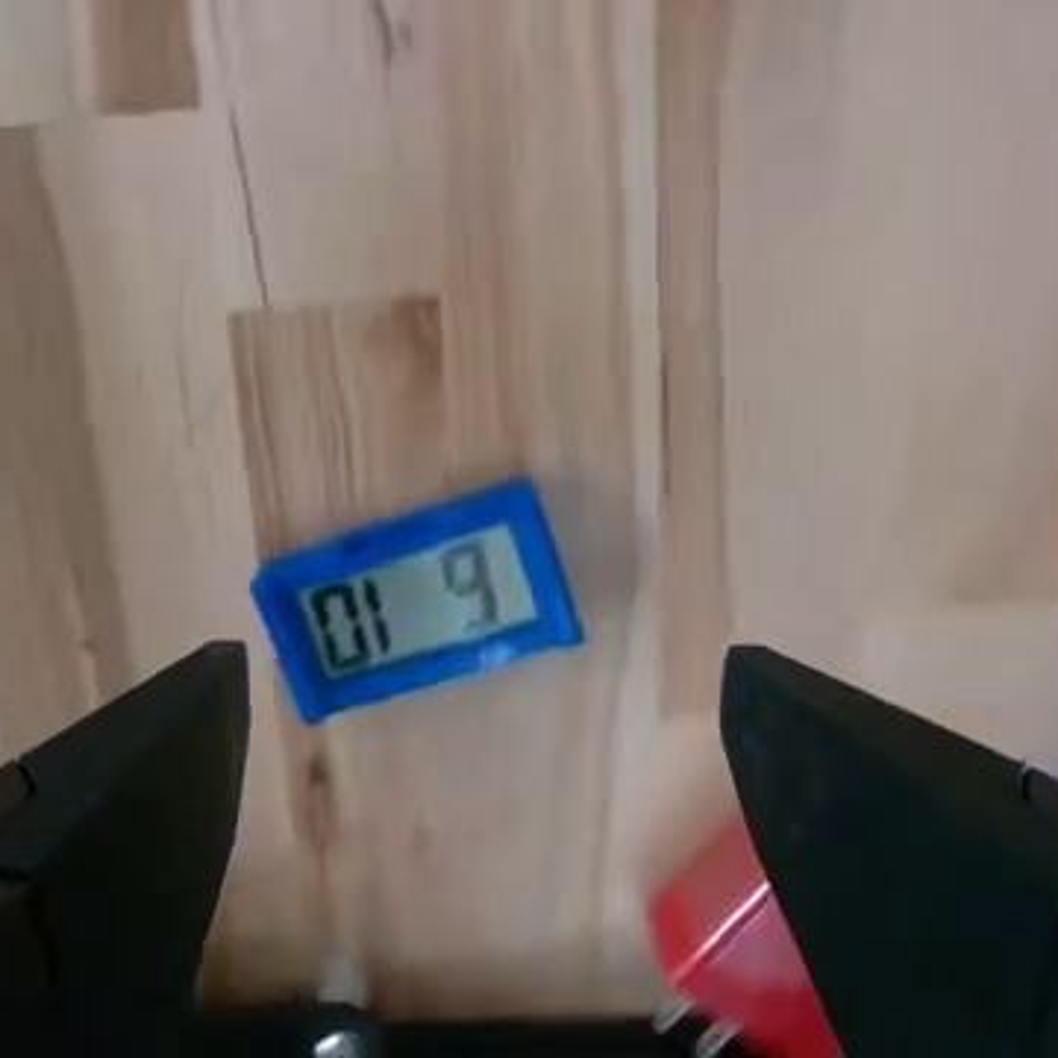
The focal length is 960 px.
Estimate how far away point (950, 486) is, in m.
0.205
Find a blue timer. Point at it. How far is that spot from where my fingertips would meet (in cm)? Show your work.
Where the fingertips would meet: pixel (485, 705), depth: about 11.0 cm
Blue timer: pixel (421, 601), depth: about 20.3 cm
Ahead = object depth - fingertip depth = 20.3 - 11.0 = 9.3 cm
Right of the fingertips: about -0.5 cm
Down from the fingertips: about -0.6 cm
Distance = sqrt(ahead^2 + right^2 + down^2) = sqrt(9.3^2 + (-0.5)^2 + (-0.6)^2) = 9.3 cm
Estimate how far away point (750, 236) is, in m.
0.192
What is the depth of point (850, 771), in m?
0.080
